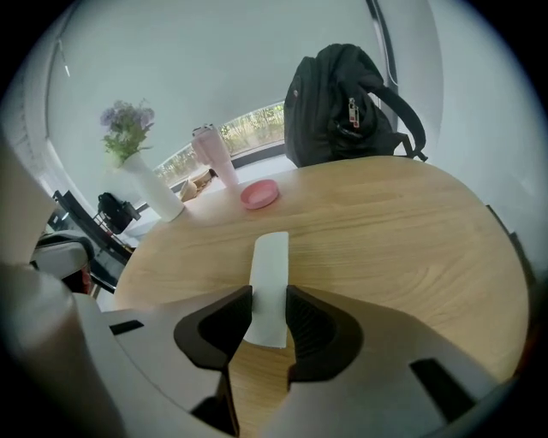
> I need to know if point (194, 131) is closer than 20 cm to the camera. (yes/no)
No
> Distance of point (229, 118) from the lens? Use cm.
It's about 44.8 cm away.
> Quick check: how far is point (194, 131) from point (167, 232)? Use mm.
Best guess: 345 mm.
